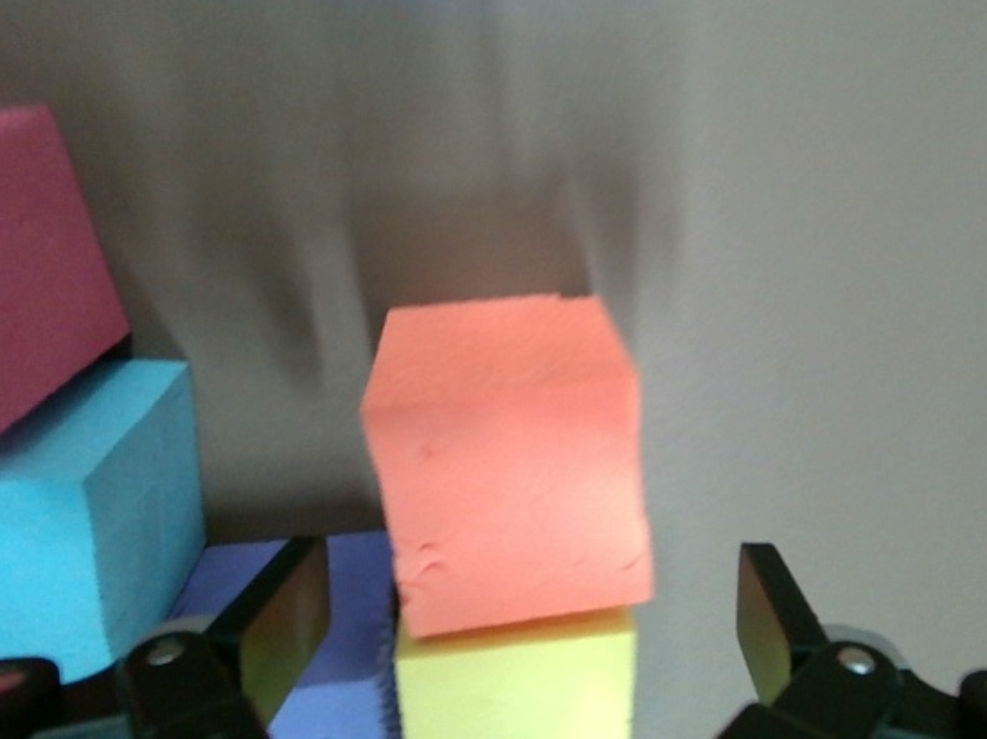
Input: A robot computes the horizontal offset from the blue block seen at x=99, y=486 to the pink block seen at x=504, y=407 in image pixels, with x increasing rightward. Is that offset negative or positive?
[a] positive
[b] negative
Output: [a]
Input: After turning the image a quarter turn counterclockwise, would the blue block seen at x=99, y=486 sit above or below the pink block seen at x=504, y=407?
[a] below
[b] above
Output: [a]
